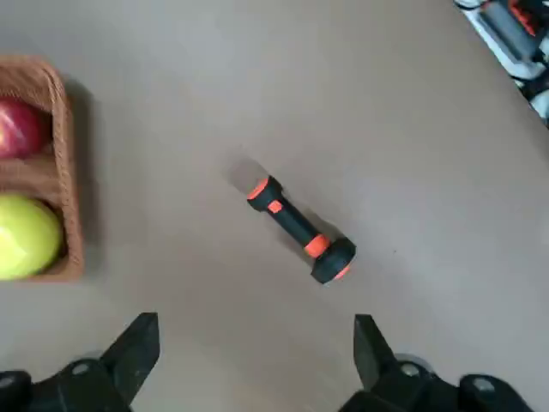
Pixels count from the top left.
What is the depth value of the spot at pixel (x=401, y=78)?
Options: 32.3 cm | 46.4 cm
46.4 cm
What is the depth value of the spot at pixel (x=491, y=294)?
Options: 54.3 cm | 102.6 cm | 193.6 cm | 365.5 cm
54.3 cm
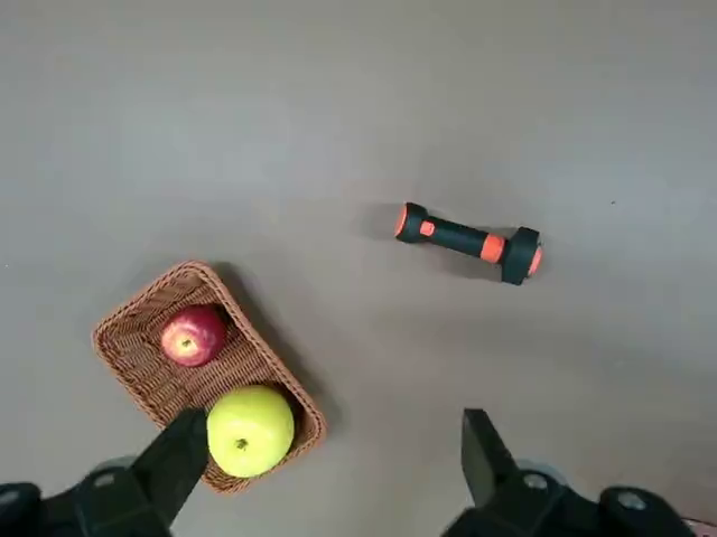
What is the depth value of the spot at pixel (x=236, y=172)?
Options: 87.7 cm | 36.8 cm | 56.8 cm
56.8 cm
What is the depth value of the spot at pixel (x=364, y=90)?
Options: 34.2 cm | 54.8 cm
54.8 cm
